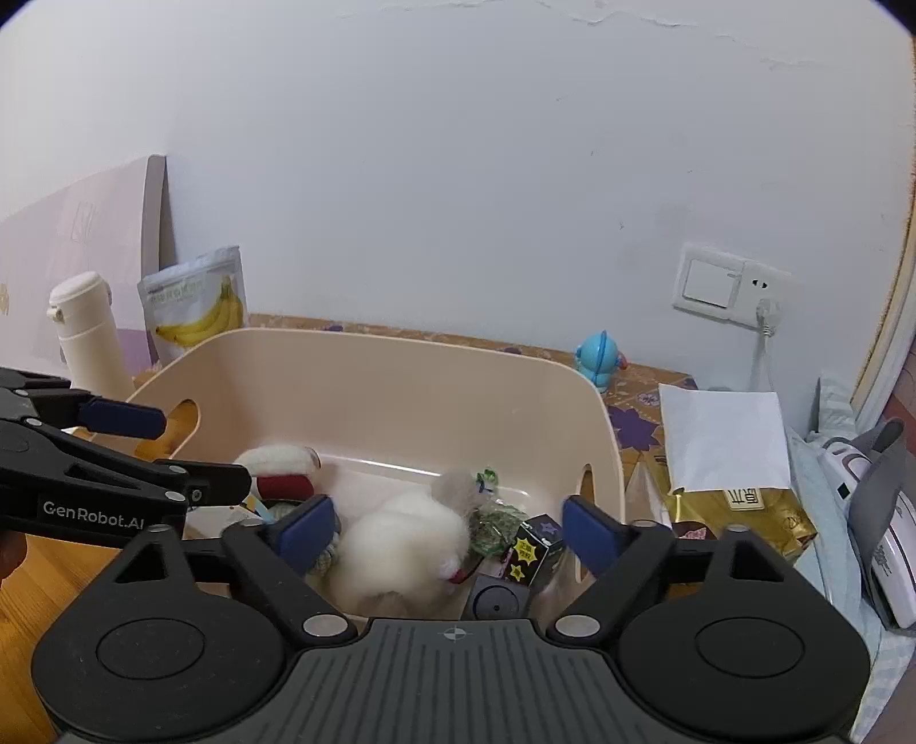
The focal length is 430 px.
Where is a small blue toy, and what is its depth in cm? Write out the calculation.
Pixel: (599, 357)
Endpoints: (583, 342), (614, 372)
Apparent span = √((614 - 583)² + (372 - 342)²) = 43 px
Actual span ≈ 4.8 cm
Depth = focal length · actual span / apparent span = 430 · 4.8 / 43 = 48.0 cm
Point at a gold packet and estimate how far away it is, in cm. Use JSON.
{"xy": [771, 513], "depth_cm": 23.4}
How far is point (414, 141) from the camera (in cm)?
44.9
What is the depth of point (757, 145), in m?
0.351
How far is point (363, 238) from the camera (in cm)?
53.2
